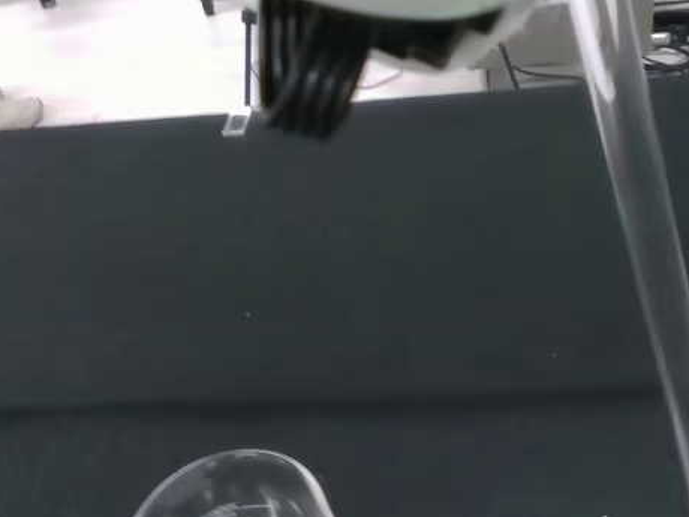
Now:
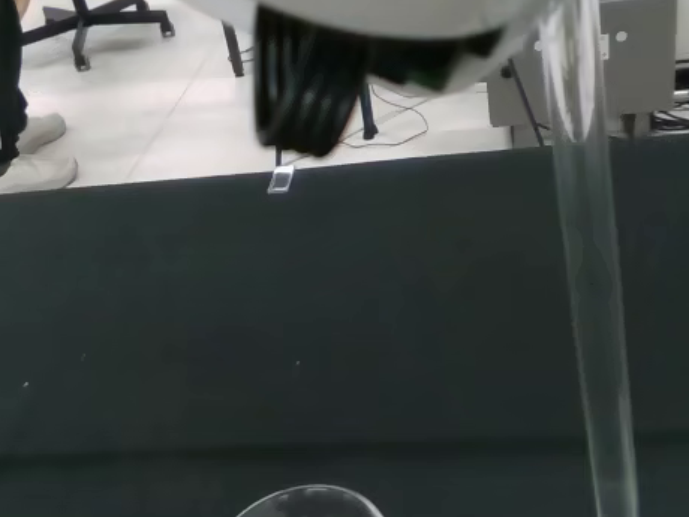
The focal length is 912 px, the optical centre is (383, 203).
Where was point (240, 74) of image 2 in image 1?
[211, 12]
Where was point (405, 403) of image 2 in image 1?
[357, 357]
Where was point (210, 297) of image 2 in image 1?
[158, 244]
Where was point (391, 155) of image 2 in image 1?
[362, 96]
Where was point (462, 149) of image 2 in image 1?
[436, 92]
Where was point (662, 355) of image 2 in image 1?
[625, 307]
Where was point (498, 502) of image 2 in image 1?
[449, 460]
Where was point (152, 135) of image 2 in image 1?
[119, 75]
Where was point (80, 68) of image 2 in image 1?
[45, 4]
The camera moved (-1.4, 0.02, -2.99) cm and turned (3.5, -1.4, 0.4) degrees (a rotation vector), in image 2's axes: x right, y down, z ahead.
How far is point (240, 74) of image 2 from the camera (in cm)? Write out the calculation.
Same point in image 1: (211, 12)
Lens distortion: small
Without the rotation = (211, 12) rotated by (-3.5, 1.4, -0.4) degrees = (235, 71)
Shift in x = 235 - 240 = -5 px, too small to triangulate
Depth by eye ~ 313.6 cm
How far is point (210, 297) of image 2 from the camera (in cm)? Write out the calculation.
Same point in image 1: (158, 244)
Lens distortion: small
Without the rotation = (158, 244) rotated by (-3.5, 1.4, -0.4) degrees = (181, 301)
Shift in x = 181 - 210 = -29 px
Pixels from centre = 181 - 383 = -202 px
Depth = (focal length * move right - pixels from centre * move ahead) / shift = (912 * (-1.4) - (-202) * (-2.99)) / (-29) = (-1276.8 - 603.98) / (-29) = -1880.78 / (-29) = 64.9 cm
